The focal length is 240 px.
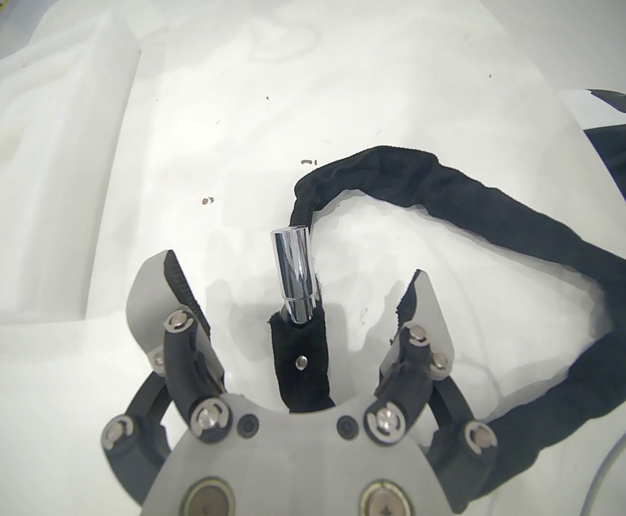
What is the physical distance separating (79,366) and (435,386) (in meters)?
0.210

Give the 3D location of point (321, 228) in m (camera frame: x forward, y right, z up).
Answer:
(0.157, 0.014, 0.023)

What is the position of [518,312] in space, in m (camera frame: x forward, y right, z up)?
(0.127, 0.125, -0.029)

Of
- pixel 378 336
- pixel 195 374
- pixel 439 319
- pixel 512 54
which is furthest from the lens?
pixel 512 54

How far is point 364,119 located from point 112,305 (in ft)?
0.757

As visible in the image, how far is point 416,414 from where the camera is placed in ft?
0.211

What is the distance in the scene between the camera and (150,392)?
0.077m

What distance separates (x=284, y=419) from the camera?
60 mm

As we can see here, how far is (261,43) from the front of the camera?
0.715 feet

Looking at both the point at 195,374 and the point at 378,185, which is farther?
the point at 378,185

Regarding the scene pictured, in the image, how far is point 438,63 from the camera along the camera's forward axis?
7.24 inches

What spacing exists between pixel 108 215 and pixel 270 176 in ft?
0.448

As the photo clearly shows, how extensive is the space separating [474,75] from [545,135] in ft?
0.240

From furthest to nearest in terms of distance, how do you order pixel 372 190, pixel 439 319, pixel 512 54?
1. pixel 512 54
2. pixel 372 190
3. pixel 439 319

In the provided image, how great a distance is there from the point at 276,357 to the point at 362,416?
6.7 centimetres

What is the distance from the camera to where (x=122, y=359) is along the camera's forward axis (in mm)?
148

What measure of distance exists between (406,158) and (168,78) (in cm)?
24.3

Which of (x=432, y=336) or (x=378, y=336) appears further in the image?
(x=378, y=336)

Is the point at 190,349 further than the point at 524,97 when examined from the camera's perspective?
No

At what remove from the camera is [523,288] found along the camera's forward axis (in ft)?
0.426

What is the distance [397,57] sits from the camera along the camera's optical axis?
7.52 inches

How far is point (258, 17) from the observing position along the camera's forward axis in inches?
9.09

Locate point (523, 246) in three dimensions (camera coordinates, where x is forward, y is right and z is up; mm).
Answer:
(127, 128, 9)
